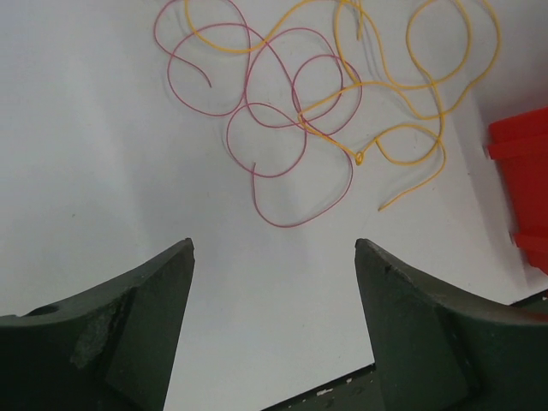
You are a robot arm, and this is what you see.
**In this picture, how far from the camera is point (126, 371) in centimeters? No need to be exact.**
It's about 8 cm away.

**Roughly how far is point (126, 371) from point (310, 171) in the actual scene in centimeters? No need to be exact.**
Best guess: 24 cm.

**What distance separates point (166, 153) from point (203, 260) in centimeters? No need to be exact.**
Around 10 cm, point to point.

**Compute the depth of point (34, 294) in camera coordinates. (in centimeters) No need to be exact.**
Roughly 27 cm from the viewpoint.

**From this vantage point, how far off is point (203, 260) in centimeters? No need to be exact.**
Roughly 29 cm.

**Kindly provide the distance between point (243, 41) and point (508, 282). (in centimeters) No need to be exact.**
Best guess: 34 cm.

